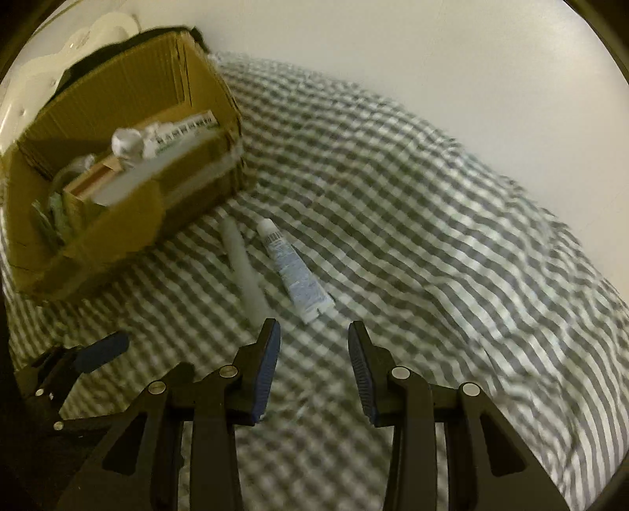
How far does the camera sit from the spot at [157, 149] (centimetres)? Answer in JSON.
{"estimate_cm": 19.7}
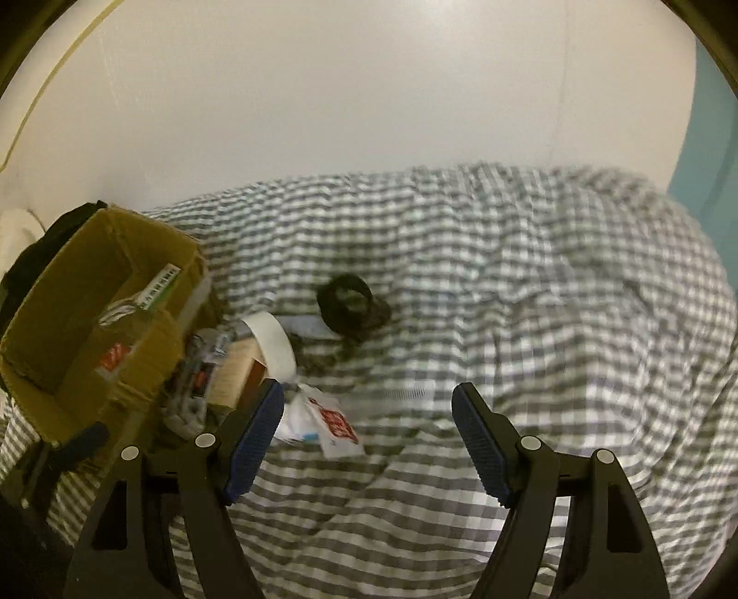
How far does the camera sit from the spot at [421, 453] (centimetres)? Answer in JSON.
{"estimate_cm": 20.3}
